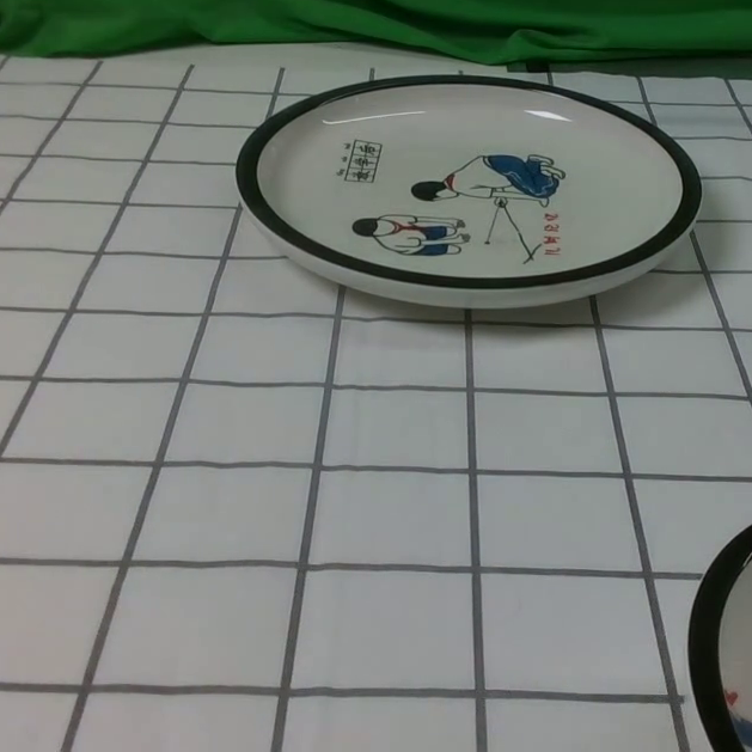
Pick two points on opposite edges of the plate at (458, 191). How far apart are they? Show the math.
Real span ≈ 18.3 cm
Opposite edges: (237, 181), (698, 202)
Span in the image = sqrt((698 - 237)^2 + (202 - 181)^2) = 461 px
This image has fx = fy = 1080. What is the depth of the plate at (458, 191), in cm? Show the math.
Depth = focal length * real span / span in the image = 1080 * 18.3 / 461 = 42.9 cm
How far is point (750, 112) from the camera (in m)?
0.556
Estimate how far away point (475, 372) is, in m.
0.370
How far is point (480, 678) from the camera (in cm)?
26.9
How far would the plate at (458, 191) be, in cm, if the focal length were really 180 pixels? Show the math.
Depth = focal length * real span / span in the image = 180 * 18.3 / 461 = 7.1 cm
